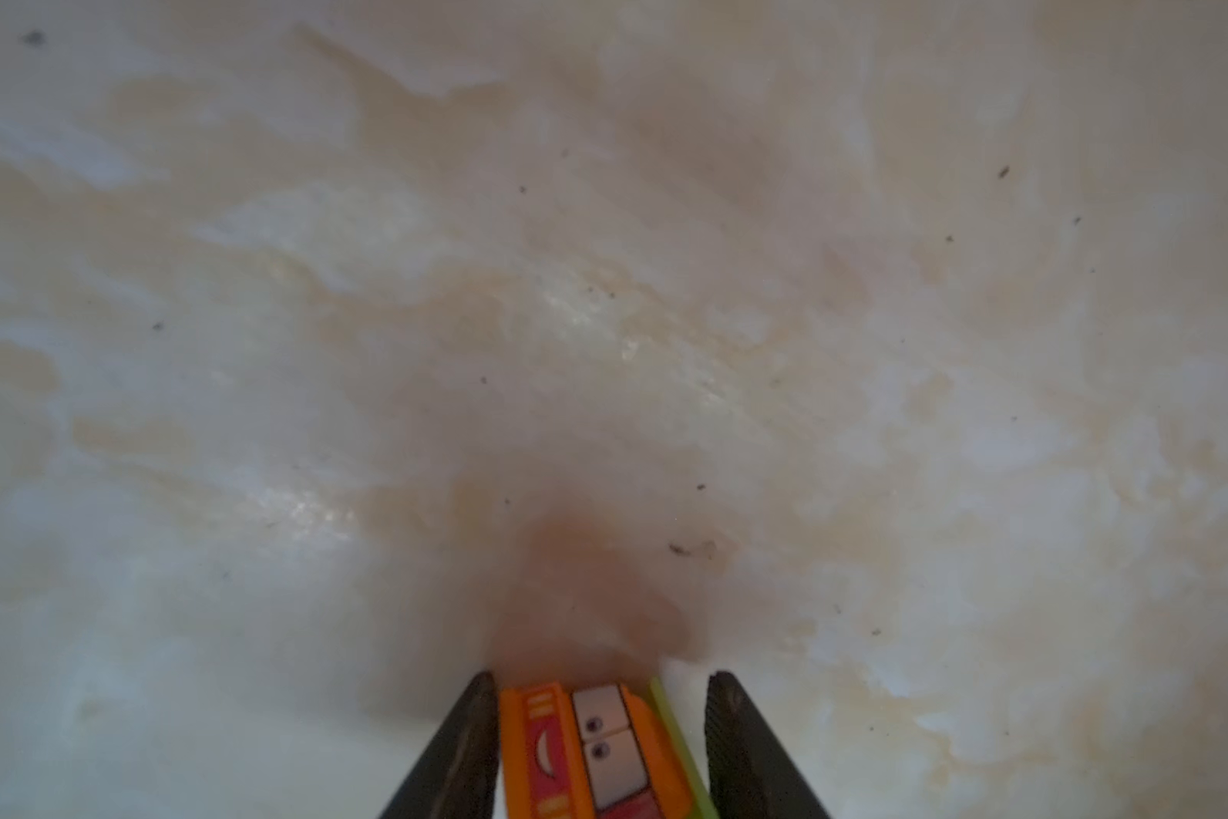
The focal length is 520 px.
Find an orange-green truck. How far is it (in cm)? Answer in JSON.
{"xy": [579, 773], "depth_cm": 7.7}
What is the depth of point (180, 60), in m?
0.06
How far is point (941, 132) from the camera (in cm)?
8.5
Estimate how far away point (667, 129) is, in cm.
7.7
